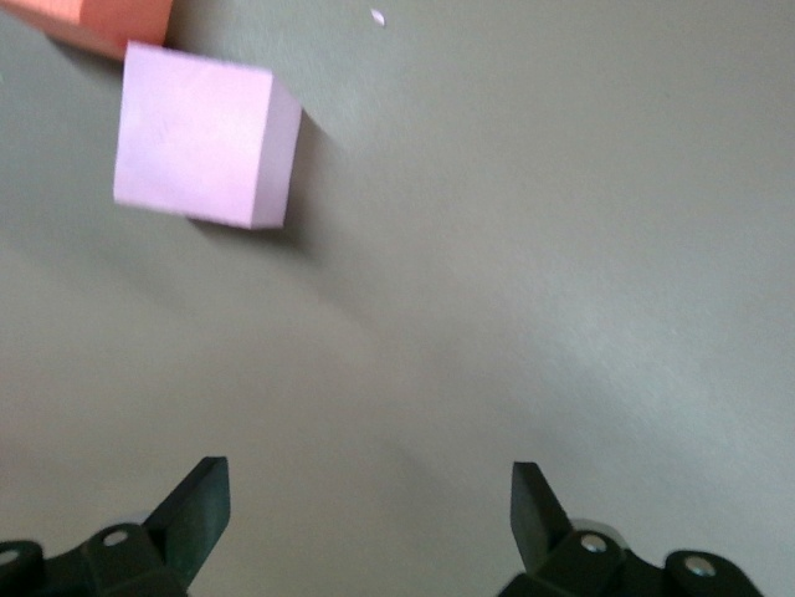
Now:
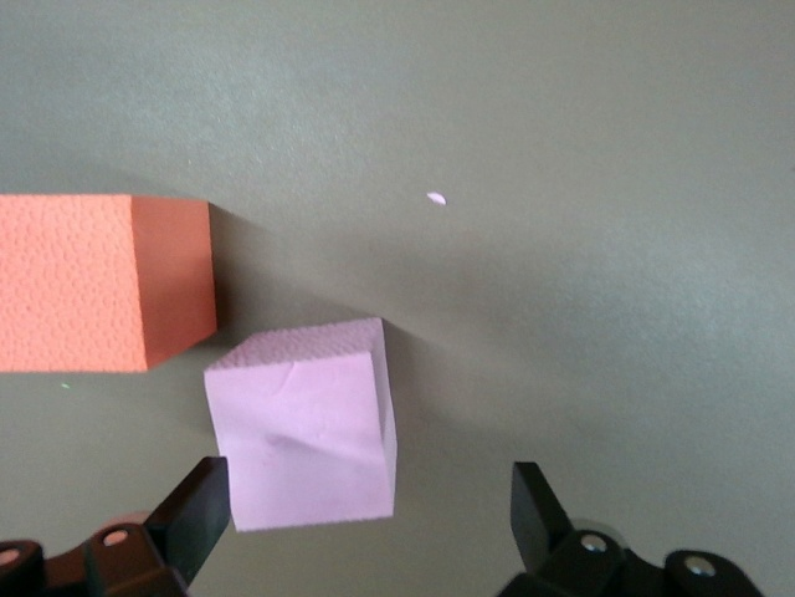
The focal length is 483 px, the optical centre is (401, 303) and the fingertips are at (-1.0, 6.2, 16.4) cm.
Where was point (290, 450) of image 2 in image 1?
[180, 142]
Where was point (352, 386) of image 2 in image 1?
[249, 98]
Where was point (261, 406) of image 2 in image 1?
[168, 93]
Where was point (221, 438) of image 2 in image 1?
[126, 111]
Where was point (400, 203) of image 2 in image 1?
[347, 11]
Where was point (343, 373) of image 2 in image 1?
[245, 84]
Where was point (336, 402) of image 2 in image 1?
[231, 107]
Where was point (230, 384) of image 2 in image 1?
[148, 65]
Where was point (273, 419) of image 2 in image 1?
[175, 107]
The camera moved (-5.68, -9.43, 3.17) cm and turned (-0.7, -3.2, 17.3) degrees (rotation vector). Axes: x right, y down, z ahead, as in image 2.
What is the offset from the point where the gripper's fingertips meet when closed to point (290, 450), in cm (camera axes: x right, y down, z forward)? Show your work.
Match in image 1: (180, 142)
Lens distortion: small
Without the rotation = (180, 142) rotated by (0.7, 3.2, -17.3) degrees = (173, 207)
Shift in y = 207 − 450 = -243 px
Pixels from centre = 207 − 303 = -96 px
Depth = (focal length × move down − pixels from centre × move ahead) ÷ shift = (483 × (-9.43) − (-96) × 3.17) ÷ (-243) = (-4554.69 − (-304.32)) ÷ (-243) = -4250.37 ÷ (-243) = 17.5 cm
Right of the camera = (x − centre x) × depth ÷ focal length = (290 − 401) × 17.5 ÷ 483 = -4.0 cm
Down from the camera = (y − centre y) × depth ÷ focal length = (450 − 303) × 17.5 ÷ 483 = 5.3 cm
Offset = (right, down, depth) − fingertips = (-4.0, 5.3, 17.5) − (-1.0, 6.2, 16.4) = (-3.0, -0.9, 1.1) cm
Is that point where the fingertips would close? maybe
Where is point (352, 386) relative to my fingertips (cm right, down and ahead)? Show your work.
Match in image 1: (249, 98)
Lens distortion: small
Without the rotation = (249, 98) rotated by (0.7, 3.2, -17.3) degrees = (223, 145)
Shift in y = 145 − 386 = -241 px
Pixels from centre = 145 − 303 = -158 px
Depth = (focal length × move down − pixels from centre × move ahead) ÷ shift = (483 × (-9.43) − (-158) × 3.17) ÷ (-241) = (-4554.69 − (-500.86)) ÷ (-241) = -4053.83 ÷ (-241) = 16.8 cm
Right of the camera = (x − centre x) × depth ÷ focal length = (352 − 401) × 16.8 ÷ 483 = -1.7 cm
Down from the camera = (y − centre y) × depth ÷ focal length = (386 − 303) × 16.8 ÷ 483 = 2.9 cm
Offset = (right, down, depth) − fingertips = (-1.7, 2.9, 16.8) − (-1.0, 6.2, 16.4) = (-0.7, -3.3, 0.4) cm
Is that point where the fingertips would close? no
